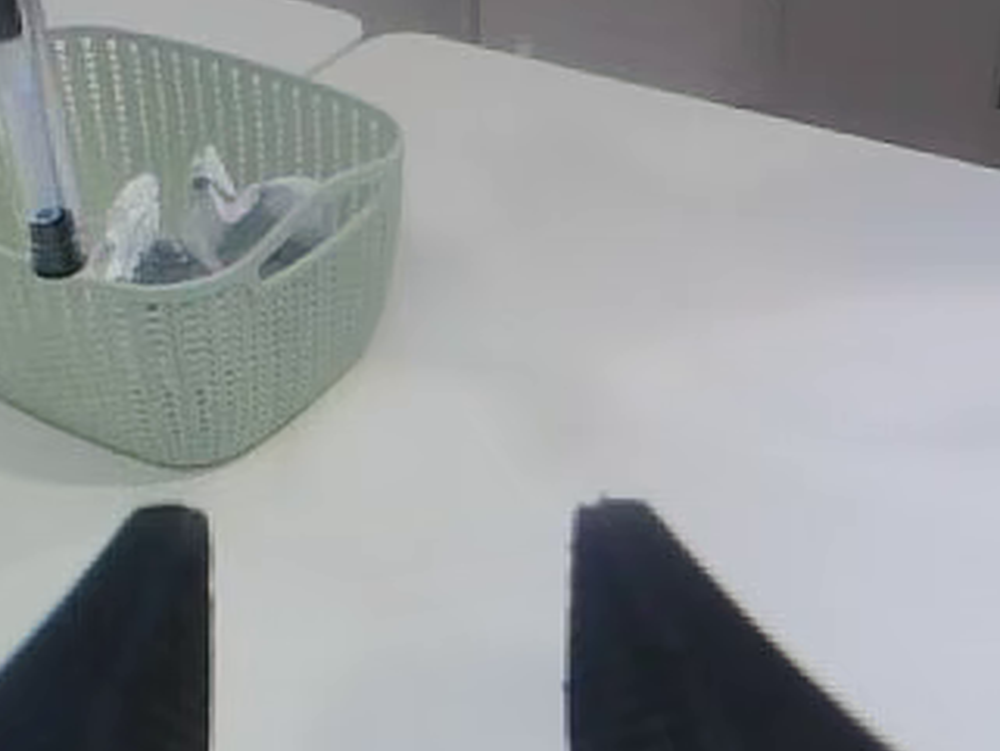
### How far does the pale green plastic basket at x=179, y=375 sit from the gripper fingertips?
16.3 in

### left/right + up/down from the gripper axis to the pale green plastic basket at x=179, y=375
left: 2.7 in, down: 6.7 in

